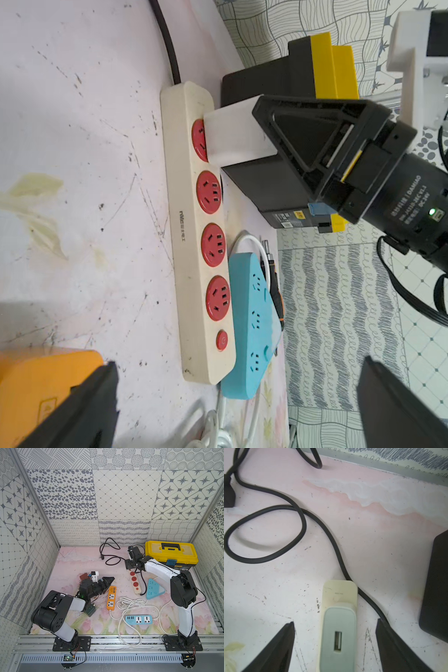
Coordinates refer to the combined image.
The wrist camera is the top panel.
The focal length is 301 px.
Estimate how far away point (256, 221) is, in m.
0.562
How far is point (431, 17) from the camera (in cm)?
19.8
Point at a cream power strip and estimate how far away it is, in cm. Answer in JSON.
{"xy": [193, 239], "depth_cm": 25.7}
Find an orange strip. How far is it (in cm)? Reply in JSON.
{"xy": [3, 395], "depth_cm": 9.9}
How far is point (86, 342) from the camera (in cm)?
17.0
